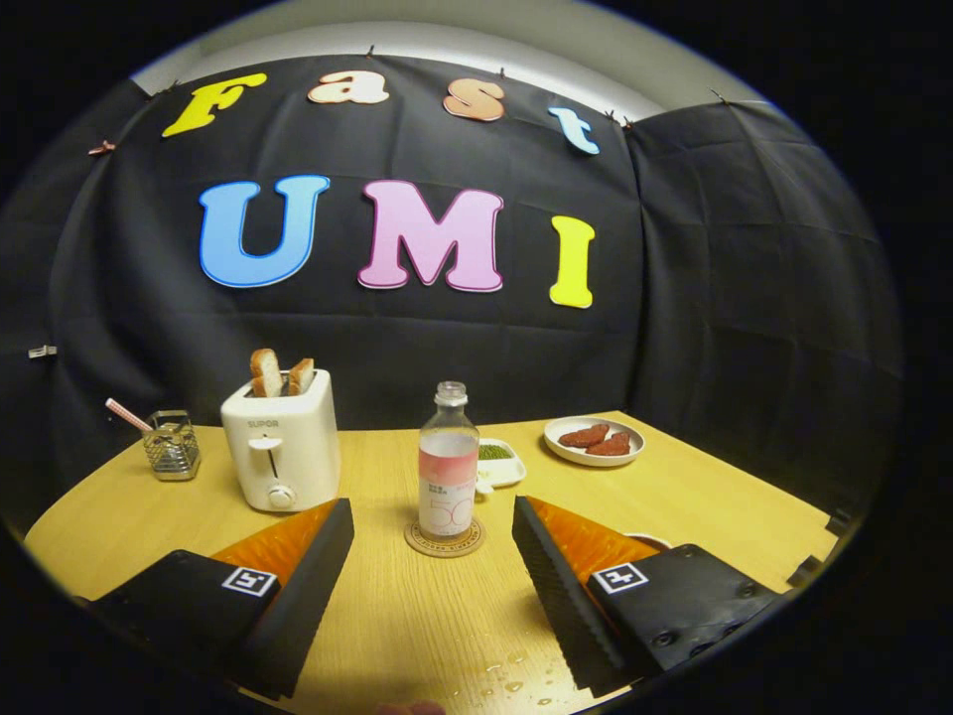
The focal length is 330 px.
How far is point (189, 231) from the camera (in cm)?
50.6
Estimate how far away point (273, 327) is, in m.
0.62
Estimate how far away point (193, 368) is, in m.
0.57
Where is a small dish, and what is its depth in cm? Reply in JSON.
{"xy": [502, 473], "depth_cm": 46.4}
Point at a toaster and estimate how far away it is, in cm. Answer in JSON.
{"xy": [282, 428], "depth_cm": 31.4}
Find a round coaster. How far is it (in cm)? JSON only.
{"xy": [445, 549], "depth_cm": 30.1}
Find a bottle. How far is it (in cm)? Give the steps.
Pixel: (450, 435)
Edge pixels: (419, 459), (477, 462)
Span in pixels = sqrt((477 - 419)^2 + (462 - 459)^2) = 58 px
True span ≈ 5.4 cm
Depth = focal length * true span / span in pixels = 330 * 5.4 / 58 = 30.7 cm
